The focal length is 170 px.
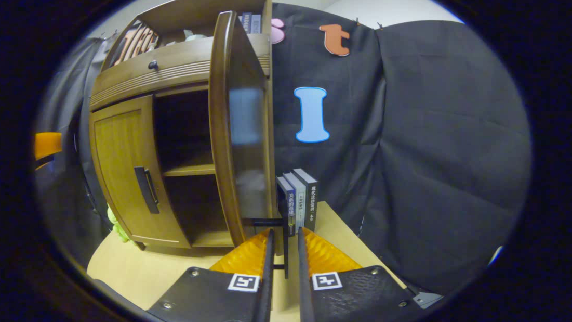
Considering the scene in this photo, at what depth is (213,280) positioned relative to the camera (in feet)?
0.15

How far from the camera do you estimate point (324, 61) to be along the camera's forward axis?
0.599 ft

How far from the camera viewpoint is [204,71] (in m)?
0.07

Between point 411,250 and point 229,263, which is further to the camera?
point 411,250

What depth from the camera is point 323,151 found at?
0.705 ft

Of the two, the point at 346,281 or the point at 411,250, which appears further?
the point at 411,250

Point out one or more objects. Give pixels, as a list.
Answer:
- tabletop [139, 277]

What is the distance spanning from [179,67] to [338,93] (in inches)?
7.46

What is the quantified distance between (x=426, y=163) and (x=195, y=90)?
9.75 inches

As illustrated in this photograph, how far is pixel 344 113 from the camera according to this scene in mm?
206

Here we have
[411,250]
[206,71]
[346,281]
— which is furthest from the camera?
[411,250]

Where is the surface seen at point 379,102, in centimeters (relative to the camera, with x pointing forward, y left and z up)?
(20.8, -14.0, 9.9)

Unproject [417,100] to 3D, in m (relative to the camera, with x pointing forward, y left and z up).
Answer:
(0.158, -0.175, 0.091)

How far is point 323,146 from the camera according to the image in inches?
8.38

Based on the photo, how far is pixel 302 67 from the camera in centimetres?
18.0

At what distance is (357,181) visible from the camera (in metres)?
0.24

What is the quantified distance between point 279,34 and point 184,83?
17.3cm

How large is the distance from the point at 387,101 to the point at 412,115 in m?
0.05
